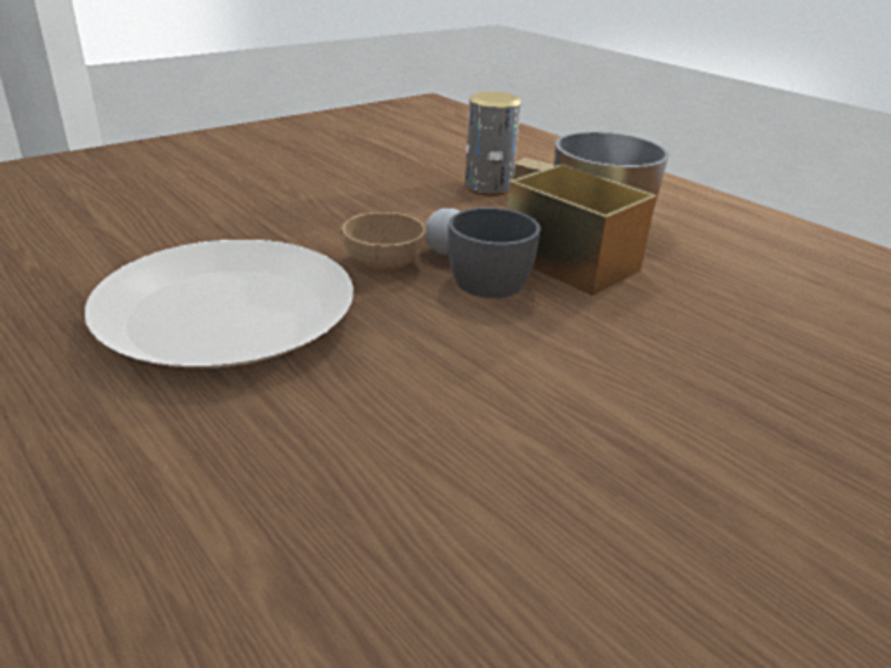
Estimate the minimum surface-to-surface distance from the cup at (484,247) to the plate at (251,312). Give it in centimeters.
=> 10.4
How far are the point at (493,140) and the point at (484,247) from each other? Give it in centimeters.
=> 28.8
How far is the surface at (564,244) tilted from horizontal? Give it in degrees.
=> 90
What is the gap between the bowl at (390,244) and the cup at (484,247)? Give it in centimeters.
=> 2.8
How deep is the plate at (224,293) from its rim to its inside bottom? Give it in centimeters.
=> 2.2
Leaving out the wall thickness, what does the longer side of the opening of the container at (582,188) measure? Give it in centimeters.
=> 11.6
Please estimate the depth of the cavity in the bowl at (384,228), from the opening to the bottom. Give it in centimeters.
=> 3.7
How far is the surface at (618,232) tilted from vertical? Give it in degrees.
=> 0
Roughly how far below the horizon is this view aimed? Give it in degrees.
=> 32
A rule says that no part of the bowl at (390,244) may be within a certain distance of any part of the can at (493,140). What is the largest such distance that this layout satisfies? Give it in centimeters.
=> 19.6
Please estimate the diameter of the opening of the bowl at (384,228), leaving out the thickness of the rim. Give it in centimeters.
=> 8.1
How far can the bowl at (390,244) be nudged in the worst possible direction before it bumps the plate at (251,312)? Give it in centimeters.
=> 2.4
